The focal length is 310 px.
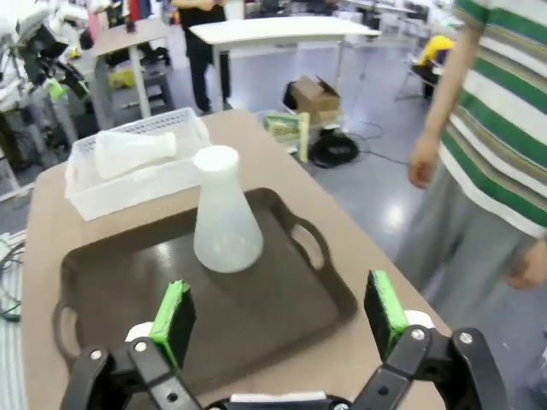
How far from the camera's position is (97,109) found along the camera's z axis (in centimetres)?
193.4

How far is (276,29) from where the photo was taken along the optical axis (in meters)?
1.714

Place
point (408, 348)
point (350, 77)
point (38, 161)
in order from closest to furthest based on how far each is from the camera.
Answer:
point (408, 348) < point (38, 161) < point (350, 77)

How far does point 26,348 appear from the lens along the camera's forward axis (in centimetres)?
33.2

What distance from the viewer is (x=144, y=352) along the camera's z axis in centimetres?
8.8

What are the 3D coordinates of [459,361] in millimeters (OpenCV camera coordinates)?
(59, 47, 78)

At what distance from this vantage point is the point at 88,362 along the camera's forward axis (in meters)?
0.080

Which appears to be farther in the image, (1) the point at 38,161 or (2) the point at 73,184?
(1) the point at 38,161

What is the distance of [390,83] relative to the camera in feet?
11.183

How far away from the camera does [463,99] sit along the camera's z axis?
0.493 meters

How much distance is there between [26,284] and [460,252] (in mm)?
923

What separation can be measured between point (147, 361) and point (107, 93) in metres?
2.899

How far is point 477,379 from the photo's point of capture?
0.066 metres

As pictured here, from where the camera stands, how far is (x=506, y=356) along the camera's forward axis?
1.111m

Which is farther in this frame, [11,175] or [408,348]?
[11,175]

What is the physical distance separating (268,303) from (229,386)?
12.7cm

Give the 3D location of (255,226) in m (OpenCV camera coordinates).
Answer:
(-0.026, 0.021, 0.439)

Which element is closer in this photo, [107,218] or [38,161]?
[107,218]

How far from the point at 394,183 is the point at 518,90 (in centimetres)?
171.9

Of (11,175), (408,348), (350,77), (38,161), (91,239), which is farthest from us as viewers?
(350,77)

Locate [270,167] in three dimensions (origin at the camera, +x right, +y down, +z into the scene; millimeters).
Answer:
(-8, -92, 637)

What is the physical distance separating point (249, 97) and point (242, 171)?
2588 millimetres

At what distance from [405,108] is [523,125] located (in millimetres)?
2869
